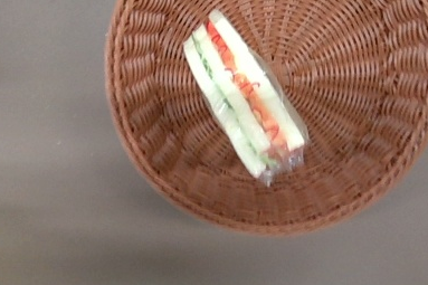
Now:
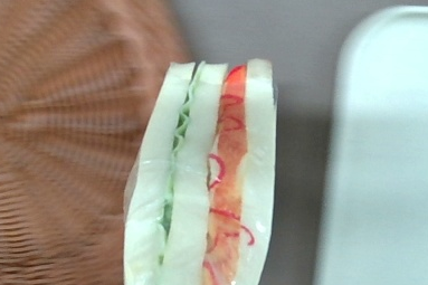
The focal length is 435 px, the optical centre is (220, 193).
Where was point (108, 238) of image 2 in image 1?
[361, 150]
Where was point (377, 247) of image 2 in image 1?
out of view
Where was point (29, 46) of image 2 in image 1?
[318, 19]
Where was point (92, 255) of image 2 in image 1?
[348, 164]
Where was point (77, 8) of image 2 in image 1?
out of view
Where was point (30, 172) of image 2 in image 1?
[306, 109]
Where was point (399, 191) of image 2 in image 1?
out of view
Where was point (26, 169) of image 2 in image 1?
[303, 107]
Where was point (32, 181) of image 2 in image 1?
[306, 116]
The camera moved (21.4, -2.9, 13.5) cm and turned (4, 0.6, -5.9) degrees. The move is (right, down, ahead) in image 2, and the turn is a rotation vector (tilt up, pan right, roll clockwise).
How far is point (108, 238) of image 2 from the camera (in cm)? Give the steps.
Match in image 1: (361, 150)
Lens distortion: small
Without the rotation = (361, 150) rotated by (-4, -0.6, 5.9) degrees = (358, 195)
Disparity in x = 358 − 108 = 250 px
Pixels from centre = 358 − 220 = 138 px
Depth = (focal length × move right − pixels from centre × move ahead) ÷ disparity = (435 × 21.4 − 138 × 13.5) ÷ 250 = (9309 − 1863) ÷ 250 = 7446 ÷ 250 = 29.8 cm
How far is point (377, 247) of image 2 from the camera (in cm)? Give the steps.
Match in image 1: out of view, so can't triangulate
Depth ≈ 30.2 cm
